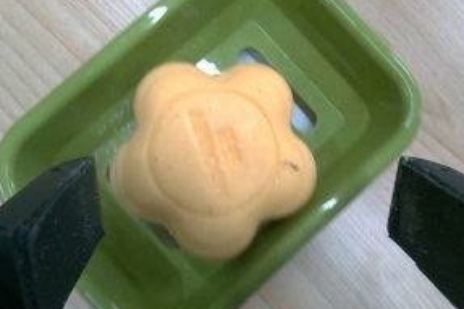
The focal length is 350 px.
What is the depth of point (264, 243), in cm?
11.7
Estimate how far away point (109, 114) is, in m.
0.132
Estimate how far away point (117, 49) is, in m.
0.116
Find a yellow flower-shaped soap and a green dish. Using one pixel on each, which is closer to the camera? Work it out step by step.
Yellow flower-shaped soap: pixel (212, 169), depth: about 10.2 cm
Green dish: pixel (270, 13), depth: about 13.7 cm
Compare the depths: 10.2 < 13.7
Closer: yellow flower-shaped soap
